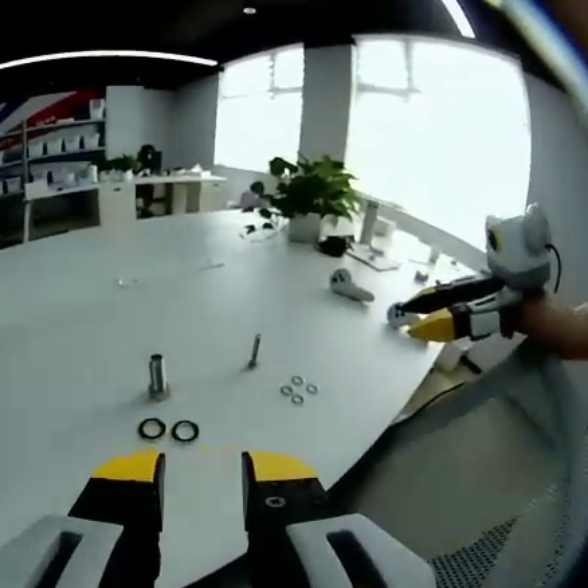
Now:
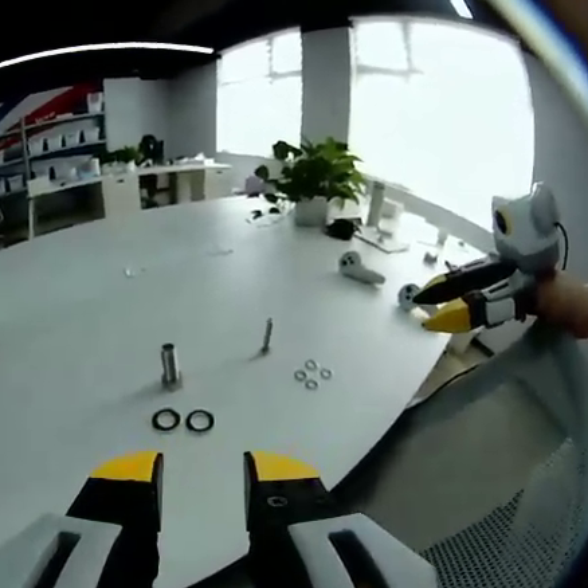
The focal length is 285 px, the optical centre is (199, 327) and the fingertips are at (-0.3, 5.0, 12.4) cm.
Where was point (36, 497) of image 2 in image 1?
[22, 499]
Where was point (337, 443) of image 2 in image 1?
[324, 455]
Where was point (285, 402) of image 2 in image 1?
[271, 415]
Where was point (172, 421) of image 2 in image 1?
[158, 430]
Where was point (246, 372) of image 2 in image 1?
[233, 385]
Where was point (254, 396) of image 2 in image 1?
[240, 409]
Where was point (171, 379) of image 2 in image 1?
[158, 389]
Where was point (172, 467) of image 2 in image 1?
[170, 470]
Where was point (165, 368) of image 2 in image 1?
[153, 378]
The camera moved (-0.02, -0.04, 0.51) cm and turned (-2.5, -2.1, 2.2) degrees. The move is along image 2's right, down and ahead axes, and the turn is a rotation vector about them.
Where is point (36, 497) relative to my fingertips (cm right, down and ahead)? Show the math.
In image 1: (22, 499)
Lens distortion: too large to triangulate
Depth: about 23.2 cm
Right of the camera: about -17.7 cm
Down from the camera: about 18.6 cm
Offset = (right, down, depth) - fingertips = (-17.7, 18.6, 23.2) - (-0.3, 5.0, 12.4) = (-17.4, 13.6, 10.8) cm
Is that point where the fingertips would close? no
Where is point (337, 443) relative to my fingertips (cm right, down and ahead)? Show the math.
In image 1: (324, 455)
Lens distortion: too large to triangulate
Depth: about 28.6 cm
Right of the camera: about 16.3 cm
Down from the camera: about 13.7 cm
Offset = (right, down, depth) - fingertips = (16.3, 13.7, 28.6) - (-0.3, 5.0, 12.4) = (16.6, 8.7, 16.2) cm
Is that point where the fingertips would close? no
